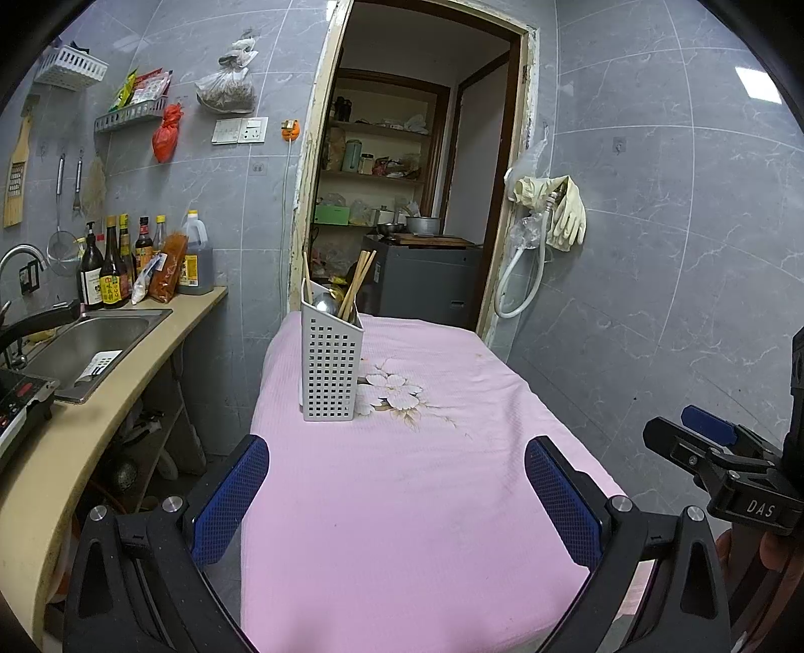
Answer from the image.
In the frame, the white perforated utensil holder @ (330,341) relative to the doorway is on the left.
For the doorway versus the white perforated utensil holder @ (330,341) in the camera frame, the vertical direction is up.
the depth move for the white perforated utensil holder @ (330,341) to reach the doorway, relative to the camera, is farther
